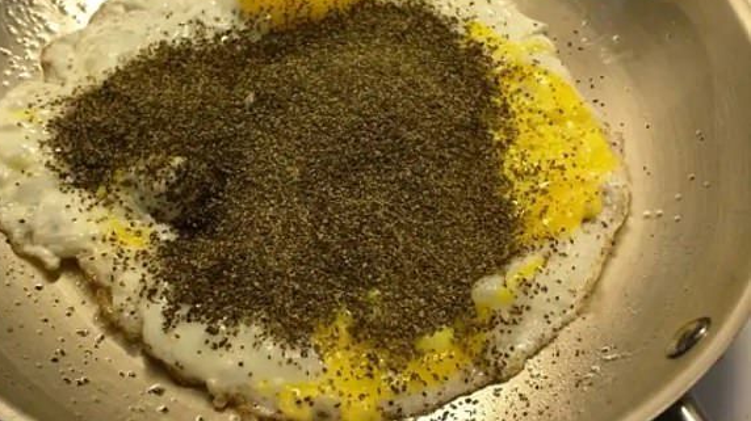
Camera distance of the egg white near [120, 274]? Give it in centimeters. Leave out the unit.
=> 51.8
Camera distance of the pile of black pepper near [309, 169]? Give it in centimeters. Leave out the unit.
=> 53.9
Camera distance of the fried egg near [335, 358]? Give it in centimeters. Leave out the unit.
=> 50.4
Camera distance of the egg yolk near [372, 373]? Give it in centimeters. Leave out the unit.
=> 50.1
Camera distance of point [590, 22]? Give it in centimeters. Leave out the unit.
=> 61.1
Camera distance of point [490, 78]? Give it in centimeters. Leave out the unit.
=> 57.8
